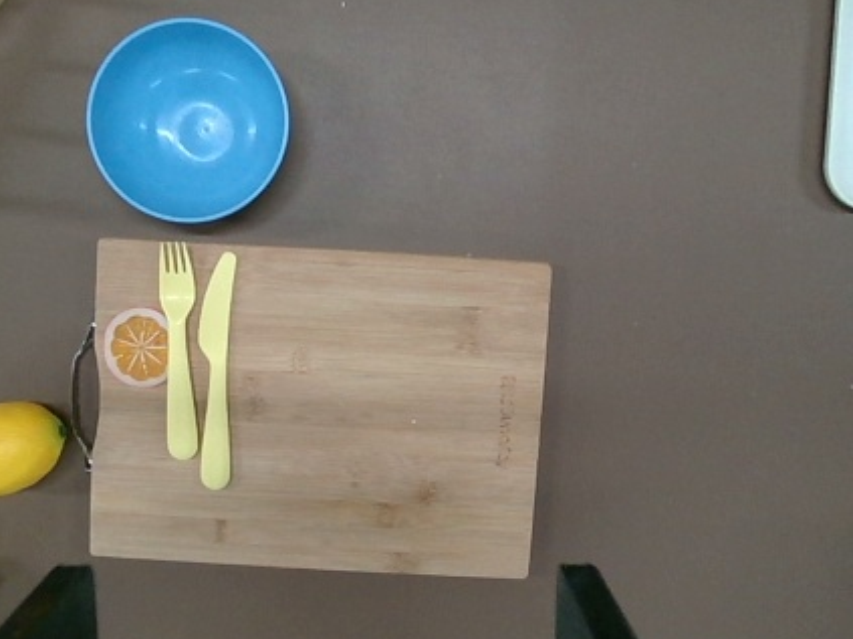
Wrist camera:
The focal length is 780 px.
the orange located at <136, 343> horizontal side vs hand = Left.
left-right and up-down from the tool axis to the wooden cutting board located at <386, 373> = 1.6 cm to the right, 3.7 cm down.
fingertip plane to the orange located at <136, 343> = 40.0 cm.
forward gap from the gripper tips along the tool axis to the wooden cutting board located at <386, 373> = 40.6 cm.
